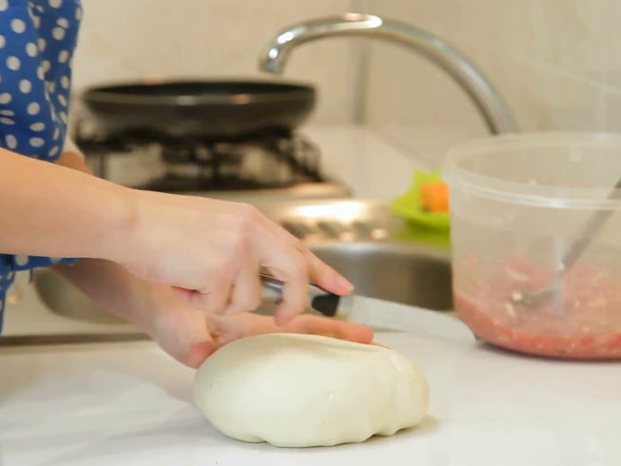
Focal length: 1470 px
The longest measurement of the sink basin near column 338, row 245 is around 0.4 meters.
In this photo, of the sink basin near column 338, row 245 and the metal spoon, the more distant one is the sink basin.
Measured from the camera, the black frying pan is 1.7 meters away.
